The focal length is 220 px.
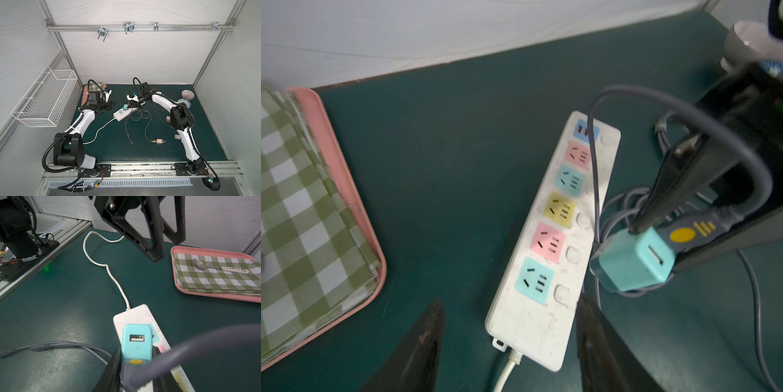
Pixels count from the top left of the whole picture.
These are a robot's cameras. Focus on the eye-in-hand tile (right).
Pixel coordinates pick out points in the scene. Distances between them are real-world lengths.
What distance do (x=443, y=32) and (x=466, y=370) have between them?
44.2cm

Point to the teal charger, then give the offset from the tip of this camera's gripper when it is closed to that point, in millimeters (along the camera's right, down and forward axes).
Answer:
[632,259], offset (79, -10, 52)

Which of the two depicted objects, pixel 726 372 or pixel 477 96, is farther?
pixel 477 96

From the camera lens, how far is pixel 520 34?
428mm

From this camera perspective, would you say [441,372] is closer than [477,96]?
Yes

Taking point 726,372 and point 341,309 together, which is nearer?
point 341,309

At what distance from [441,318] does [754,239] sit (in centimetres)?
16.3

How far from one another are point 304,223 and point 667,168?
0.356 meters

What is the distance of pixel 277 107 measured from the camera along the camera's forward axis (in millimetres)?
259

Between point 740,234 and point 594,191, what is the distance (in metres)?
0.161

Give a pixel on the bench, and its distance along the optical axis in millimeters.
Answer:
(445, 169), 295 millimeters

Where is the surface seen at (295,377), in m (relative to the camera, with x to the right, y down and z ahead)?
(-0.209, 0.157, 0.186)

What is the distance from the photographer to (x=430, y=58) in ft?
1.200

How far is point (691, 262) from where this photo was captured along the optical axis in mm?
149

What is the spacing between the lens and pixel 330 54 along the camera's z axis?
0.944 feet

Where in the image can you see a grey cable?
(681, 234)

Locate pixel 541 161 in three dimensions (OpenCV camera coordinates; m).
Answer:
(0.028, -0.049, 0.331)

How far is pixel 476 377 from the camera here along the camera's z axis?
21.6 centimetres

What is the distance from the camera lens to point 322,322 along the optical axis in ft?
0.648

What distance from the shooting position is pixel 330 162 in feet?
0.858
